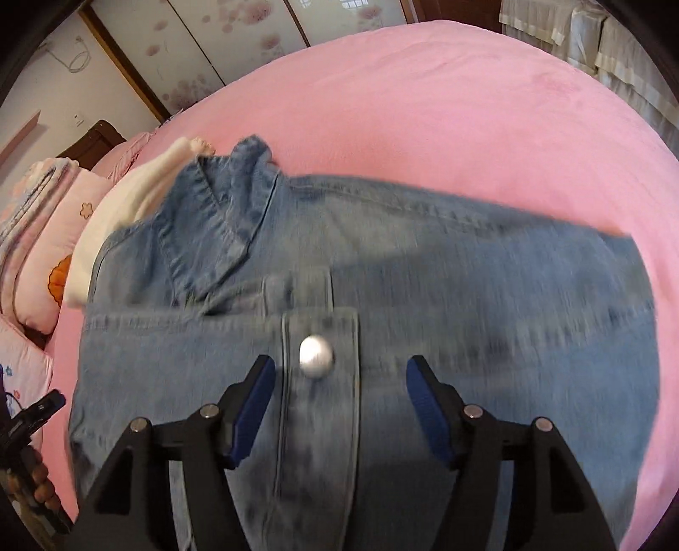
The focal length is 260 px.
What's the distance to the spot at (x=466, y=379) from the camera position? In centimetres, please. About 10.1 centimetres.
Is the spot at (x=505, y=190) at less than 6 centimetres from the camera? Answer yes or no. No.
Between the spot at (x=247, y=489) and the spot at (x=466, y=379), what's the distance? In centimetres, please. About 12.6 centimetres.
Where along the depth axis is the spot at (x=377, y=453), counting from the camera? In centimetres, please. About 10.0 centimetres.
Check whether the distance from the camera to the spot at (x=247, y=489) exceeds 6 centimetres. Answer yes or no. Yes.
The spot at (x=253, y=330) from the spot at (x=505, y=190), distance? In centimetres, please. About 18.6 centimetres.
